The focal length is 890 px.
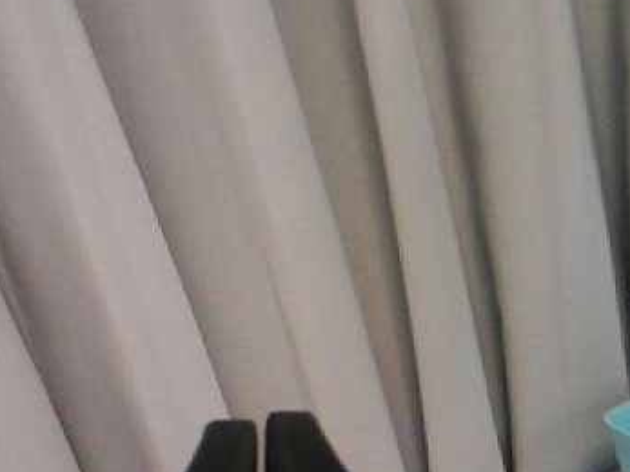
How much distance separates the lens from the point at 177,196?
589 mm

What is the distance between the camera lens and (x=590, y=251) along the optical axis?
26.97 inches

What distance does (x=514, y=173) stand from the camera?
643 mm

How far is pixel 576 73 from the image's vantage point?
2.083 ft

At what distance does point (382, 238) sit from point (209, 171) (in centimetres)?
14.6

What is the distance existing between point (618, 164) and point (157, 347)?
1.280 ft

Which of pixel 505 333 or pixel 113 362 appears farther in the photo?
pixel 505 333

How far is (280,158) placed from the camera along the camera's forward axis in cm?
56.9

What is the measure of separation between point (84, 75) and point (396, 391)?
13.26 inches

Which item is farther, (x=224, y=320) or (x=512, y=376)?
(x=512, y=376)

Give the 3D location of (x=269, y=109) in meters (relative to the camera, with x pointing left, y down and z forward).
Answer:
(0.028, -0.079, 0.558)

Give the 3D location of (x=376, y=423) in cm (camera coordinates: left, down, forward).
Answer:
(-4.6, 14.1, 66.8)

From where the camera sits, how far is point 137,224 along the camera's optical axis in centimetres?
54.9

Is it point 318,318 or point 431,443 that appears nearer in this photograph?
point 318,318

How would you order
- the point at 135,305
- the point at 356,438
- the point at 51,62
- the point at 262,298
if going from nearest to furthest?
the point at 51,62
the point at 135,305
the point at 262,298
the point at 356,438

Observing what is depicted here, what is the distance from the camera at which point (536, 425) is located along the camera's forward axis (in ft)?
2.37

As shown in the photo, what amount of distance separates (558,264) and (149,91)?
1.072 feet

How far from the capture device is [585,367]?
726 millimetres

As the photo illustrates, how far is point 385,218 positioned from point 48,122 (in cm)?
24.9

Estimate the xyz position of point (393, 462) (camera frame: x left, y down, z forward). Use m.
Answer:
(-0.060, 0.174, 0.688)

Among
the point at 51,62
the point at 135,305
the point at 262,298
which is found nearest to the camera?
the point at 51,62

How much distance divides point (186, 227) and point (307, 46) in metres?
0.14

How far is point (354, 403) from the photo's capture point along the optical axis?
64.9 cm
